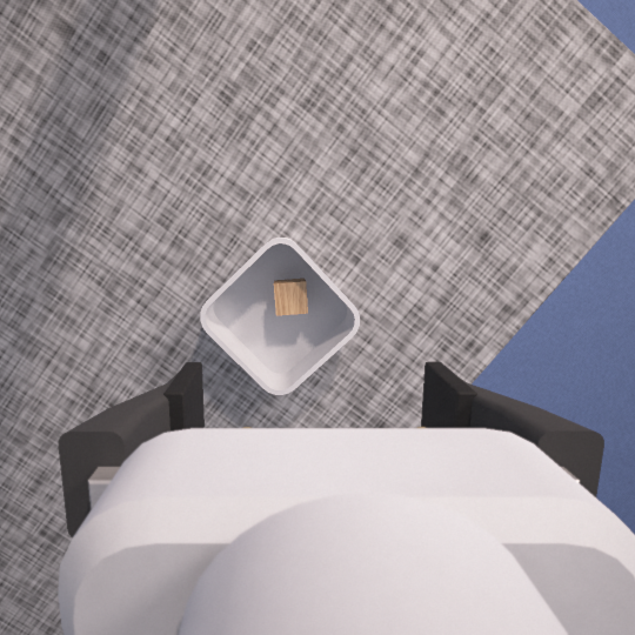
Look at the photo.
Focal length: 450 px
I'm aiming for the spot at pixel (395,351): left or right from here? right
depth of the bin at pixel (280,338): roughly 18.3 inches
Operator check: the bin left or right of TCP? left
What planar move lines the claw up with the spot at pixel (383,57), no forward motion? right: 3.3 inches, then up: 8.2 inches
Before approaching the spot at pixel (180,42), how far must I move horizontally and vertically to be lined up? left: 4.1 inches, then up: 8.7 inches
